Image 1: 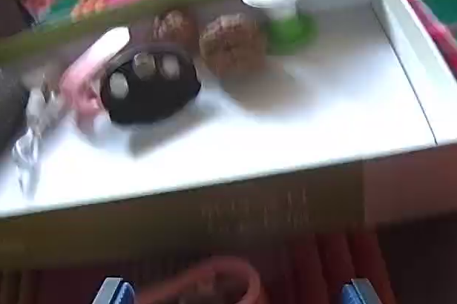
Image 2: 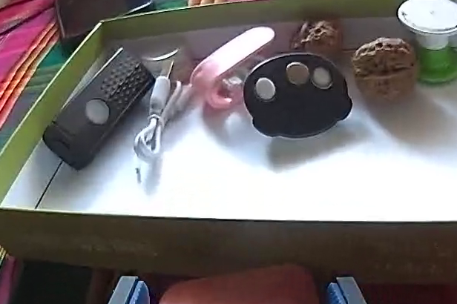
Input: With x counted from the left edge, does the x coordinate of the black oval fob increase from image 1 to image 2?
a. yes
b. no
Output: a
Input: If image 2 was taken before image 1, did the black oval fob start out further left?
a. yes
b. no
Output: b
